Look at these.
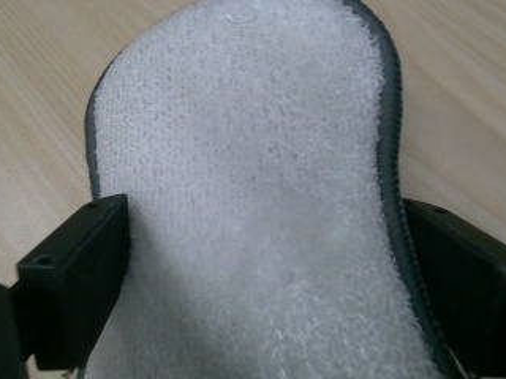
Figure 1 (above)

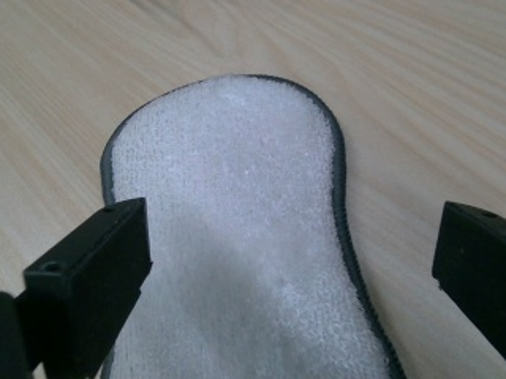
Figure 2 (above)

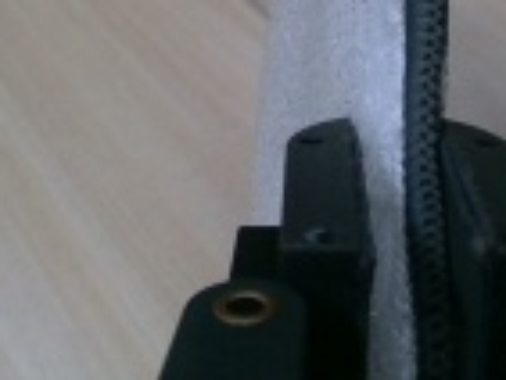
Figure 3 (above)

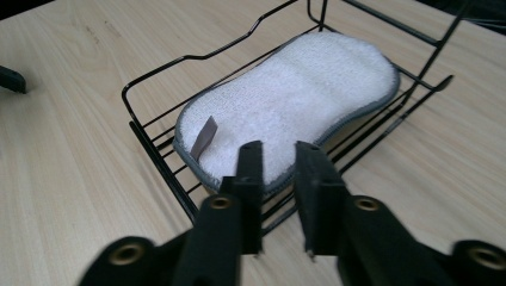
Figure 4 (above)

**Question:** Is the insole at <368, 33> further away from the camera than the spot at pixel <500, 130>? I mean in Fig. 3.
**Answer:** No.

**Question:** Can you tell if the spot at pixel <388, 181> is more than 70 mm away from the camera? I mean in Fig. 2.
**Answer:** Yes.

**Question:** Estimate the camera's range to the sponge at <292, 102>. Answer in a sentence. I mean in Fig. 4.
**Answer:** That's 174 mm.

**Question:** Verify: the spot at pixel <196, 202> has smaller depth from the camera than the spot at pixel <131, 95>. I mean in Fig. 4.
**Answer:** Yes.

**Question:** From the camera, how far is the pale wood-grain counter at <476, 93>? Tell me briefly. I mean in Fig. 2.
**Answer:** Roughly 155 mm from the viewpoint.

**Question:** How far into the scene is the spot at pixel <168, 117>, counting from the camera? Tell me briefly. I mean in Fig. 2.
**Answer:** Around 158 mm.

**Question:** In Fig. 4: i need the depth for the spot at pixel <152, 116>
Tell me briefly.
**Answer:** Depth: 247 mm.

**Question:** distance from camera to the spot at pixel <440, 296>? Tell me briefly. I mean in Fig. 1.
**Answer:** 78 mm from the camera.

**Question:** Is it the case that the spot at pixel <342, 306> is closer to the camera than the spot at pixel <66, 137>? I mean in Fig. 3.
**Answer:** Yes.

